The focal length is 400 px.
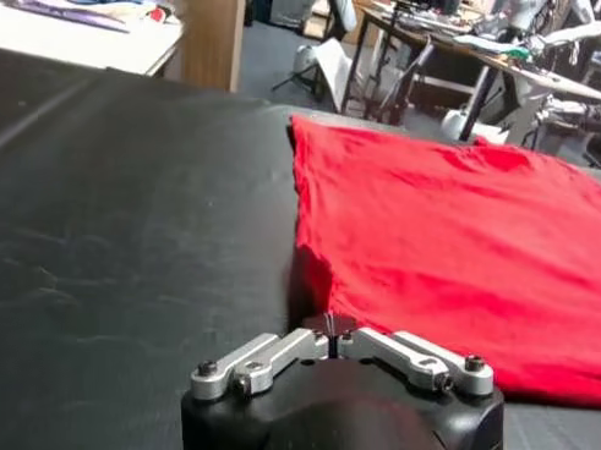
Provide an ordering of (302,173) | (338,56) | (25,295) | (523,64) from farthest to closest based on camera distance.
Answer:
1. (338,56)
2. (523,64)
3. (302,173)
4. (25,295)

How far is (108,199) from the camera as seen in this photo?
1.039 feet

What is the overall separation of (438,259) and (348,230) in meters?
0.079

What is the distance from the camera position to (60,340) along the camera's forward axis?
20.9 cm

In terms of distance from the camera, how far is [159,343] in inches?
8.69

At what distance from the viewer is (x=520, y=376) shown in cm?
25.6

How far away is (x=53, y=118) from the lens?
40.8 cm

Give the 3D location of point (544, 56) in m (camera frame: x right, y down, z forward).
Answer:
(1.534, -1.058, 2.462)

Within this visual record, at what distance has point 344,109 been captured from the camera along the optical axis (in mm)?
3275

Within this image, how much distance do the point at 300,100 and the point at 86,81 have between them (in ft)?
9.491

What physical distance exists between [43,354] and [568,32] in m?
3.021

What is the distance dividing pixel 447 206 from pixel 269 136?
221mm

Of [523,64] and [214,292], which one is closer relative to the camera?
[214,292]

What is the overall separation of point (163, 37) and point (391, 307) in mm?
771

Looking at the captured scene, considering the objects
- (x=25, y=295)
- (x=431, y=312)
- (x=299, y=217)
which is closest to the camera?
(x=25, y=295)

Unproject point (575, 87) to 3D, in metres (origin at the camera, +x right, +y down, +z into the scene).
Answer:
(1.085, -0.542, 1.535)

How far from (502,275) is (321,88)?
3.348m

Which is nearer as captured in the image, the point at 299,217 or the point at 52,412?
the point at 52,412

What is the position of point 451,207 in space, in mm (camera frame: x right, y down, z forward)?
(156, -18, 411)

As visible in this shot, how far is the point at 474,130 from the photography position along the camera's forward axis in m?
2.716

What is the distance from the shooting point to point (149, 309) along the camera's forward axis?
9.37 inches

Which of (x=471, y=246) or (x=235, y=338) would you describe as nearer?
(x=235, y=338)

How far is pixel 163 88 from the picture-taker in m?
0.537
